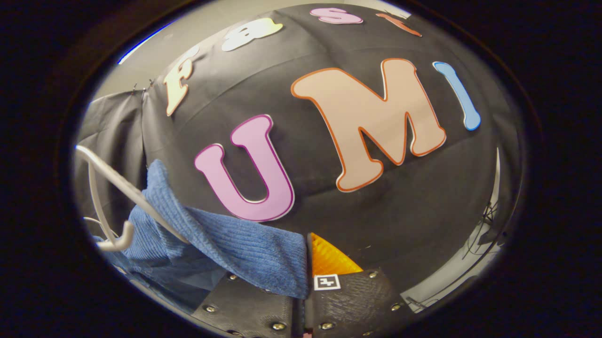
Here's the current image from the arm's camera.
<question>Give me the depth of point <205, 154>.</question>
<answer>37.9 centimetres.</answer>
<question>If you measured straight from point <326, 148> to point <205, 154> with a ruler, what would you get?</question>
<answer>34.7 centimetres.</answer>
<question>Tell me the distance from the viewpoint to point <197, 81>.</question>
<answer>32.7 centimetres.</answer>
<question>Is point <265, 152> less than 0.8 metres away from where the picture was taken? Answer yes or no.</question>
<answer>Yes.</answer>
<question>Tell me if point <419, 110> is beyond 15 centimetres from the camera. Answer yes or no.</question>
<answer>Yes.</answer>
